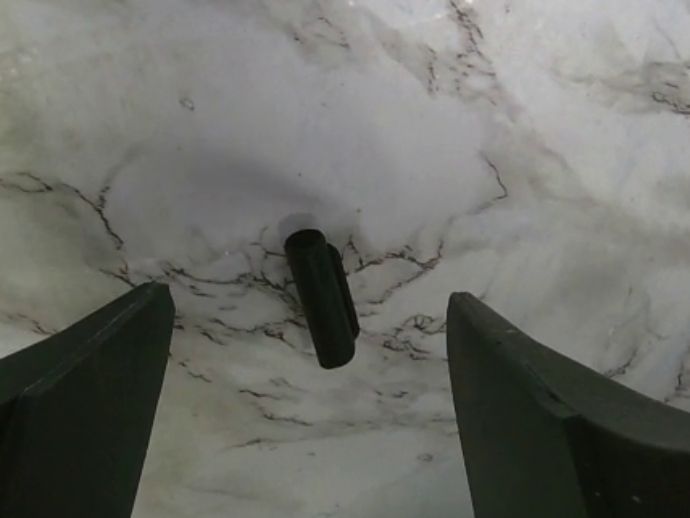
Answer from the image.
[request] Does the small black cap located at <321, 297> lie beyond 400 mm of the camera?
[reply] Nope
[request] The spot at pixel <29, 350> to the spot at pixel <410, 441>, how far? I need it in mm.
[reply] Approx. 154 mm
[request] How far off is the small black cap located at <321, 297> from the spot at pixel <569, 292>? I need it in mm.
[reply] Approx. 91 mm
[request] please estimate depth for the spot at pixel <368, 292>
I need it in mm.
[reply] Approx. 188 mm
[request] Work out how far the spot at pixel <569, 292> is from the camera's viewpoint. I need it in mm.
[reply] Approx. 213 mm
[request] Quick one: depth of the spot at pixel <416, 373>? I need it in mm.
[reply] Approx. 211 mm
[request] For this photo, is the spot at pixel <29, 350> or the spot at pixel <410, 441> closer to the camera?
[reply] The spot at pixel <29, 350>
